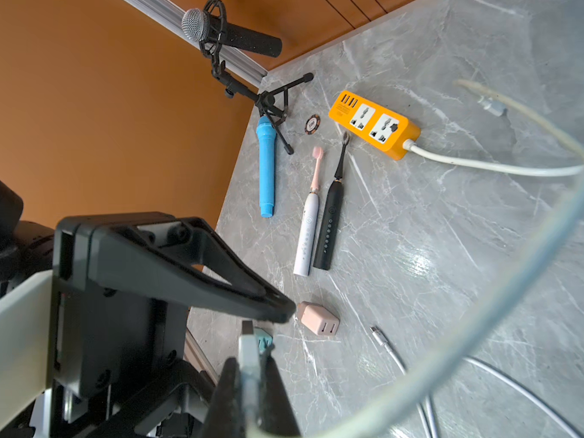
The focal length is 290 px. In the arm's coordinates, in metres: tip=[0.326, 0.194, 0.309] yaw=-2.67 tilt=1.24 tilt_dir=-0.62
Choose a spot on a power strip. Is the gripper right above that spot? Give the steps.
Power strip: at (380, 125)
Spot straight below the gripper: (530, 388)
Error right in the image ≈ -0.043 m
Error up in the image ≈ 0.303 m
Image right, in the arm's axes = (cos(yaw), sin(yaw)) = (cos(-2.67), sin(-2.67)) = (-0.891, -0.454)
Image up, in the arm's axes = (-sin(yaw), cos(yaw)) = (0.454, -0.891)
Move = error right × image right + error up × image up = -0.043 × (-0.891, -0.454) + 0.303 × (0.454, -0.891) = (0.176, -0.250) m
New position = tip + move = (0.326, 0.194) + (0.176, -0.250) = (0.502, -0.056) m
Length of the move = √(0.176² + (-0.250)²) = 0.306 m
Lined up (within 0.02 m)? 0.306 ≥ 0.02, so no
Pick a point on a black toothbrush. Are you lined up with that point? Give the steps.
Black toothbrush: at (326, 240)
Spot straight below the gripper: (530, 388)
Error right in the image ≈ -0.176 m
Error up in the image ≈ 0.188 m
Image right, in the arm's axes = (cos(yaw), sin(yaw)) = (cos(-2.67), sin(-2.67)) = (-0.891, -0.454)
Image up, in the arm's axes = (-sin(yaw), cos(yaw)) = (0.454, -0.891)
Move = error right × image right + error up × image up = -0.176 × (-0.891, -0.454) + 0.188 × (0.454, -0.891) = (0.242, -0.088) m
New position = tip + move = (0.326, 0.194) + (0.242, -0.088) = (0.568, 0.106) m
Length of the move = √(0.242² + (-0.088)²) = 0.258 m
Lined up (within 0.02 m)? 0.258 ≥ 0.02, so no
